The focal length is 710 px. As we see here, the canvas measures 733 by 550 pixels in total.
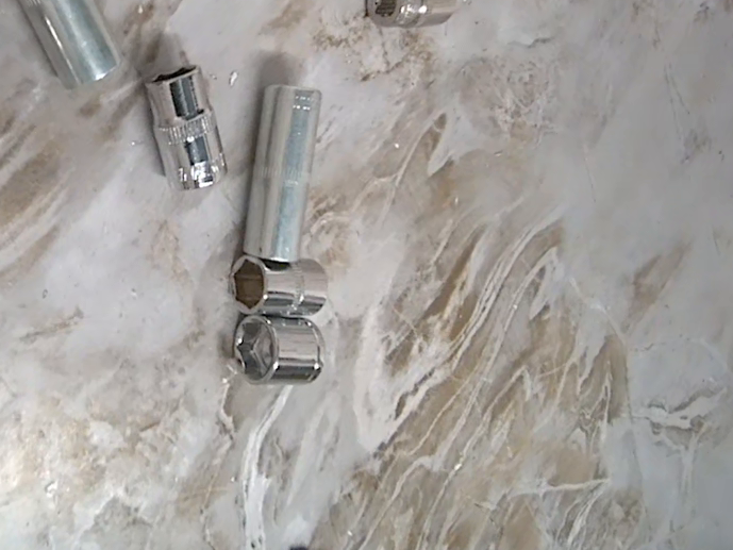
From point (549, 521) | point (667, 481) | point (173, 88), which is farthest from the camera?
point (667, 481)

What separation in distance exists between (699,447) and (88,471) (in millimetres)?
389

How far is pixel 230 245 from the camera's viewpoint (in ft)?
0.711

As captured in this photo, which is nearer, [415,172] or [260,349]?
[260,349]

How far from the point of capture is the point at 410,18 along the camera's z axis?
0.236m

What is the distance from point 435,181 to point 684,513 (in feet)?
0.975

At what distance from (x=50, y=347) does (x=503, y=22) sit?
20.4cm

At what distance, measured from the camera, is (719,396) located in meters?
0.502

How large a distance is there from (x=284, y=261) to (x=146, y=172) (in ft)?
0.164

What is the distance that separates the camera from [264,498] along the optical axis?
0.814 feet

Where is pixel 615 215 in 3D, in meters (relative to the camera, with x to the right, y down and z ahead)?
(0.102, -0.027, 0.380)

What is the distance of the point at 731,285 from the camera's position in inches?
19.11

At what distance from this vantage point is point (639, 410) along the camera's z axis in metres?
0.434

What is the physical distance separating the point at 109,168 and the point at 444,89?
13.7cm

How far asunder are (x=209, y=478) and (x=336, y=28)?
0.138m

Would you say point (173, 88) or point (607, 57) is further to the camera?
point (607, 57)

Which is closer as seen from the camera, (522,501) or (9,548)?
(9,548)

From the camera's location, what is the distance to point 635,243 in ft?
1.309

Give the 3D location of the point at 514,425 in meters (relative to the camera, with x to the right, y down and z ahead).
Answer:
(0.055, 0.057, 0.352)

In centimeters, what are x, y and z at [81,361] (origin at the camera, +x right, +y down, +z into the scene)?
(-7.5, 2.3, 18.5)

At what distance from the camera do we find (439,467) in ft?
1.040

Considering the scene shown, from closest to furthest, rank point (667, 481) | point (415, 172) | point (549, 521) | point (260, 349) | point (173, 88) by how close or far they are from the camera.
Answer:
point (173, 88)
point (260, 349)
point (415, 172)
point (549, 521)
point (667, 481)

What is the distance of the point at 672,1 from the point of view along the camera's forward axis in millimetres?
381
